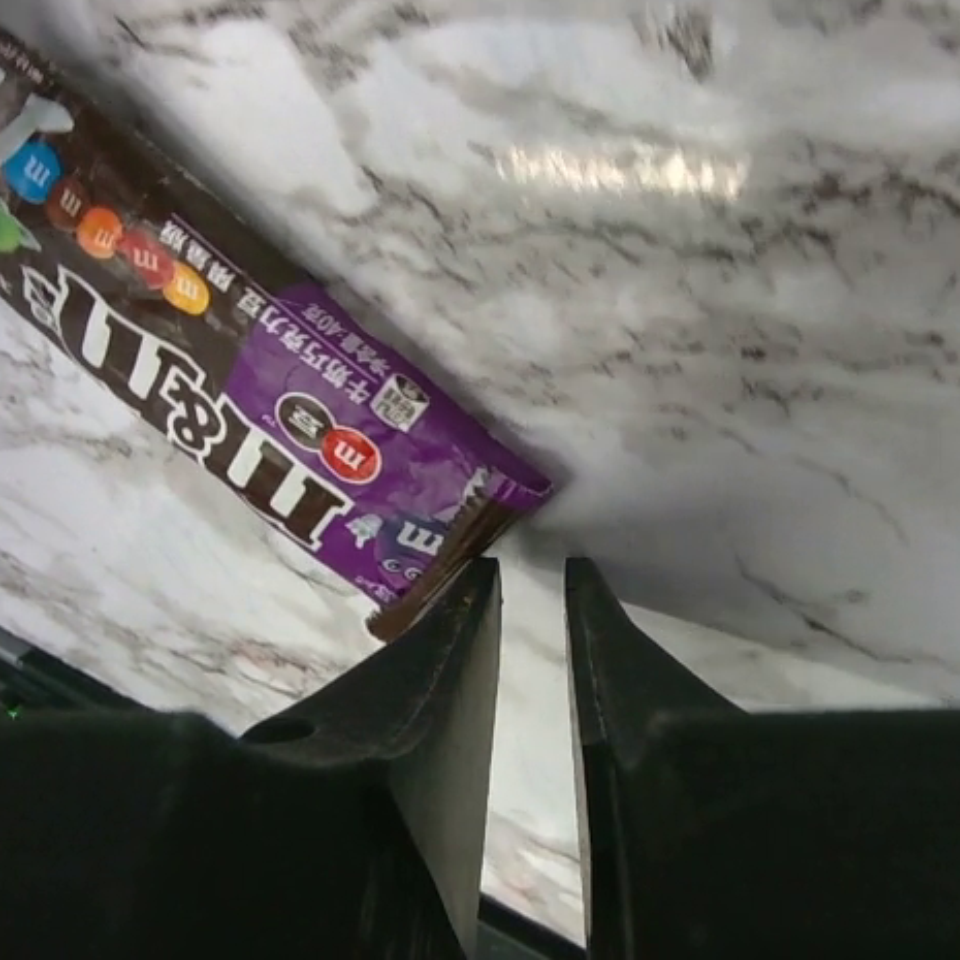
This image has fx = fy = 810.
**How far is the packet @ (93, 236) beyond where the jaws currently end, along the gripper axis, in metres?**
Approximately 0.032 m.

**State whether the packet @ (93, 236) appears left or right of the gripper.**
Left.

